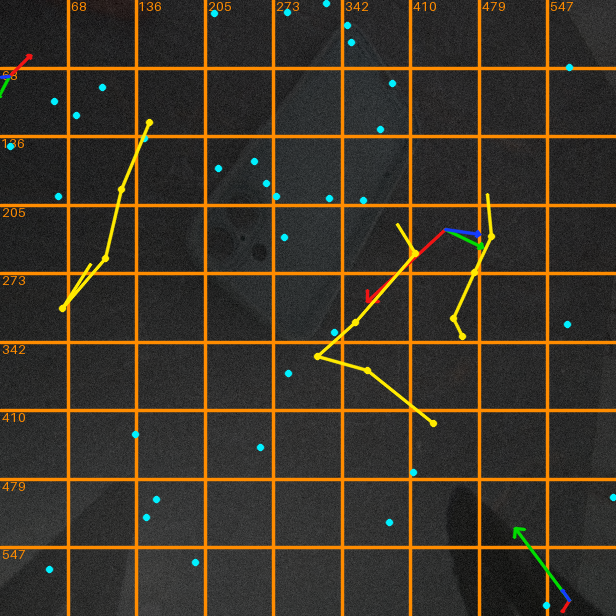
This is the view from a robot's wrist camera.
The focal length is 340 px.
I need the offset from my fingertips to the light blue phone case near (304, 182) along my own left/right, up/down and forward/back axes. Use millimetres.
right: 9, up: 61 and forward: 120
